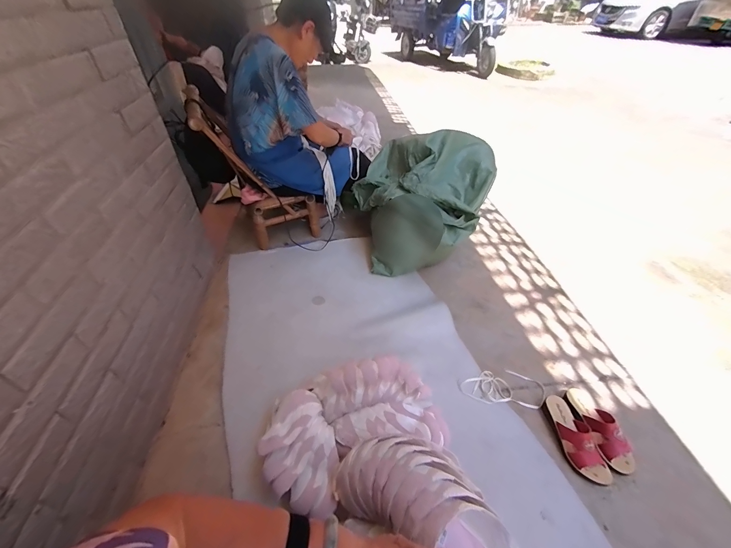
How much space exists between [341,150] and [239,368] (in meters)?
0.985

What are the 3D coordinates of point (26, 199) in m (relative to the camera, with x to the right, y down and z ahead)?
(-0.578, -0.127, 0.542)

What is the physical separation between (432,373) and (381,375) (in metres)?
0.267

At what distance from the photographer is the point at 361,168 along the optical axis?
4.741 ft

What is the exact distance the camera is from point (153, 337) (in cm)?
86.1

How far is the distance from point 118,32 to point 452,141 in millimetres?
1136

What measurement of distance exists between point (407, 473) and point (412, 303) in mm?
673

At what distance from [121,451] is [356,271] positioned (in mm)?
899

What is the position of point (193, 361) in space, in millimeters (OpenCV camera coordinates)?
(-545, 277, 1009)

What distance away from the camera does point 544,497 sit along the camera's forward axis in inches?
31.65

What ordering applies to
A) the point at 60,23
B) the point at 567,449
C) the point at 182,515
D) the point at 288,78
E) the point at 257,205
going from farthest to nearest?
the point at 257,205 → the point at 288,78 → the point at 567,449 → the point at 60,23 → the point at 182,515

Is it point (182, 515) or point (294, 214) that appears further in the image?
point (294, 214)

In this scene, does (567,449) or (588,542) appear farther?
(567,449)

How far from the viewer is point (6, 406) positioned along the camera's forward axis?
0.479 m

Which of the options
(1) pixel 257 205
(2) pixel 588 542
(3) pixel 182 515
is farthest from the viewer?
(1) pixel 257 205

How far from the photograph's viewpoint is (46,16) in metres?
0.607

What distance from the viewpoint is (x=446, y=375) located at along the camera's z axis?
1.037 m

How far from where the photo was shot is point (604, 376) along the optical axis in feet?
3.583

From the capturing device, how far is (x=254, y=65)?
1.049 metres

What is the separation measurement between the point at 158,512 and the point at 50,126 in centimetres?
71.4

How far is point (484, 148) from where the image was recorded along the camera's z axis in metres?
1.381

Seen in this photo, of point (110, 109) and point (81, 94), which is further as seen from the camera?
point (110, 109)

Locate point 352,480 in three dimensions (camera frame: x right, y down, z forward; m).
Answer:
(-0.025, 0.415, 0.637)
